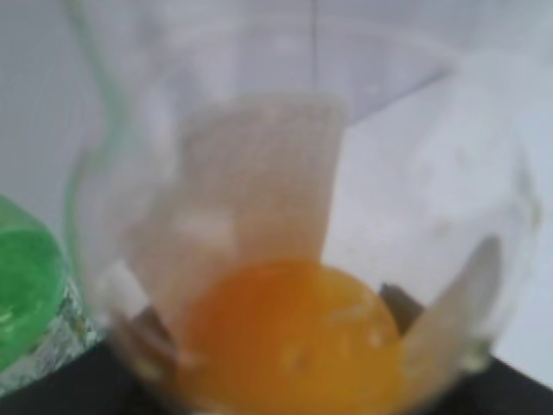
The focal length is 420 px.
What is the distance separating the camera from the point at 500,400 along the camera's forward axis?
0.064 metres

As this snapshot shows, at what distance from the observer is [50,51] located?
0.285 meters

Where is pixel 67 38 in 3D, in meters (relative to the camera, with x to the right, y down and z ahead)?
(-0.143, -0.106, 0.290)

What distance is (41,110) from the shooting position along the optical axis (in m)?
0.293

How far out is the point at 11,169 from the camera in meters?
0.294

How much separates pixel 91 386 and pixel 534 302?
1.090 ft

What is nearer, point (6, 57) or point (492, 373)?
point (492, 373)

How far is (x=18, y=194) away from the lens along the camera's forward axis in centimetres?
29.8

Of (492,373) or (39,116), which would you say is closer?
(492,373)

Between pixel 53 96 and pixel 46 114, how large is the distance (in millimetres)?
13

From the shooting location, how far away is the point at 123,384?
2.76 inches

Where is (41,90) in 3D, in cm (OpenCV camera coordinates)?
(-16.0, -7.1, 28.9)

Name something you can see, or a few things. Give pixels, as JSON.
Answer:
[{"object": "bottle", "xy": [294, 345]}]

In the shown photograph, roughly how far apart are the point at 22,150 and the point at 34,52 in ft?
0.217

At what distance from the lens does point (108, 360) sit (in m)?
0.077

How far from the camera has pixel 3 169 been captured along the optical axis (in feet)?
0.955

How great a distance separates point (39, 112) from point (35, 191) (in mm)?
55

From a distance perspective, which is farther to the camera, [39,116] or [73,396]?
[39,116]
